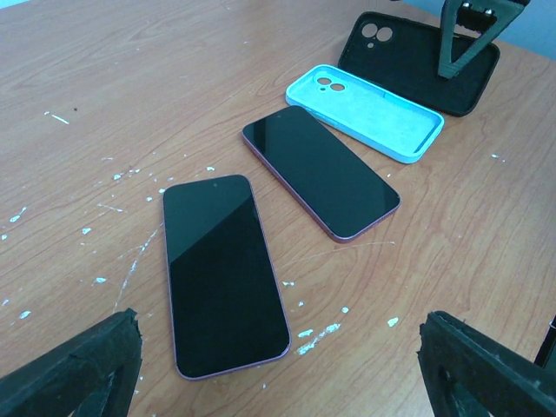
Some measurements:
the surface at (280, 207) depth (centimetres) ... 27.7
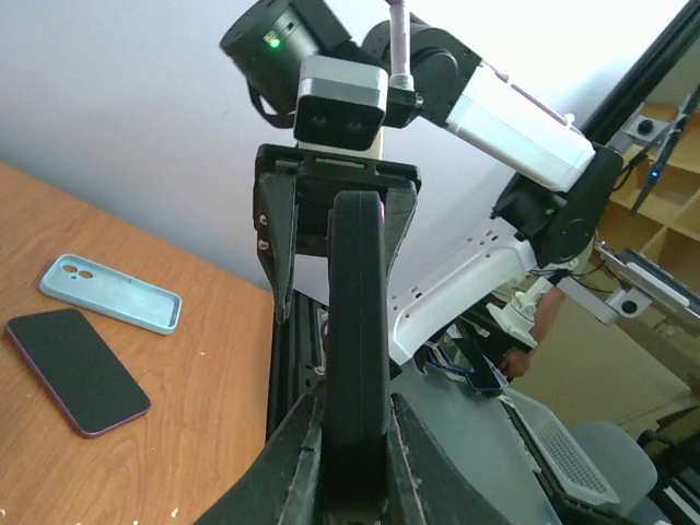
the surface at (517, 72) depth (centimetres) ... 68.6
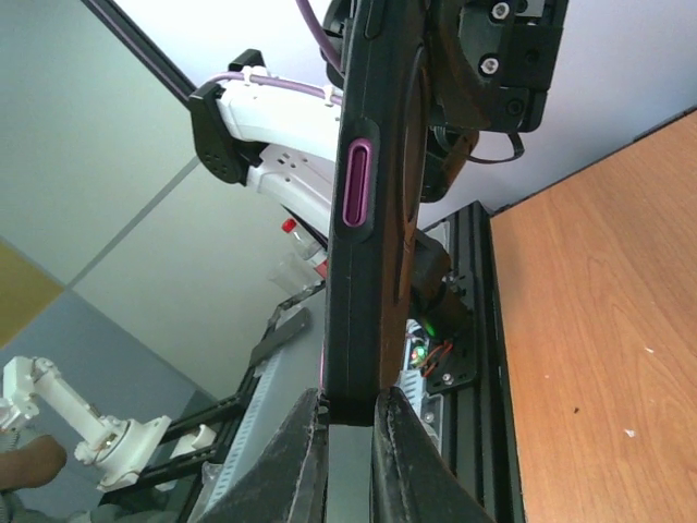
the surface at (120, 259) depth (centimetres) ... 126.0
